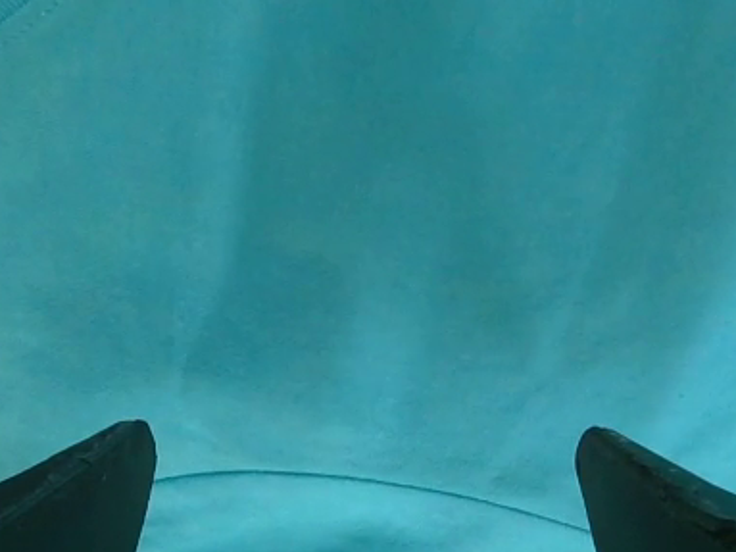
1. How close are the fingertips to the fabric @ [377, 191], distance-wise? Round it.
My estimate: 2 in.
